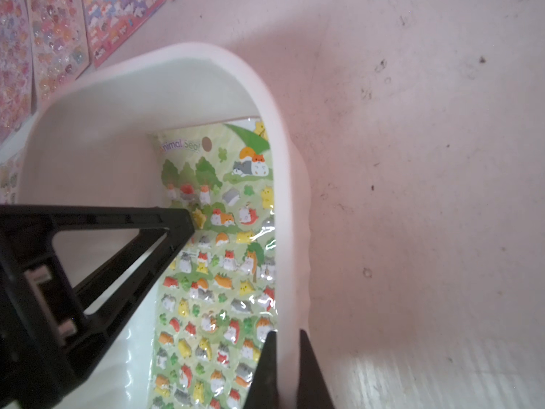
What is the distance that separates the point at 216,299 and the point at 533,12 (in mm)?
204

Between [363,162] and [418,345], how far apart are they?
8.5cm

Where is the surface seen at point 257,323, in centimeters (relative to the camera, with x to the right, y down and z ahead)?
(-0.8, 6.4, 14.1)

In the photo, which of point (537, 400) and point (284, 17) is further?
point (284, 17)

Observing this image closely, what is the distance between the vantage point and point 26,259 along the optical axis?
9.5 centimetres

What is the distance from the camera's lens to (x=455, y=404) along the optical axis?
10.0 centimetres

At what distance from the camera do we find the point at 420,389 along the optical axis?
0.11 m

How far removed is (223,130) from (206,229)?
0.192 feet

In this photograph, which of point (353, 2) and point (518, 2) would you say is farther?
point (353, 2)

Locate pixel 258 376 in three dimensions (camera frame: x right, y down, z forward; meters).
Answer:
(-0.004, 0.046, 0.071)

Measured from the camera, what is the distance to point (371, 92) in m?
0.13

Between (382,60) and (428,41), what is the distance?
2.1 cm

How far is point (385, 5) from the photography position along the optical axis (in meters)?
0.13

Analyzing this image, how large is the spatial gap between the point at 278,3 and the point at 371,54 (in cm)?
7.2

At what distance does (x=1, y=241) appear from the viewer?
88 mm

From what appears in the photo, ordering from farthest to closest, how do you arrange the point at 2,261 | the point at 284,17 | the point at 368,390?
the point at 284,17 > the point at 368,390 > the point at 2,261

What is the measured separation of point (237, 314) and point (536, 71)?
7.12 inches

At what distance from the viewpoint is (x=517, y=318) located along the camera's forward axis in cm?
9.3

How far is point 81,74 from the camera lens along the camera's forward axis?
0.829 ft

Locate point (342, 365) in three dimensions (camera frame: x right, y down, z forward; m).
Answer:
(0.035, 0.076, 0.122)

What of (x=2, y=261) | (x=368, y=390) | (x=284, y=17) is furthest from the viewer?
(x=284, y=17)

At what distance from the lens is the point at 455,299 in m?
0.10
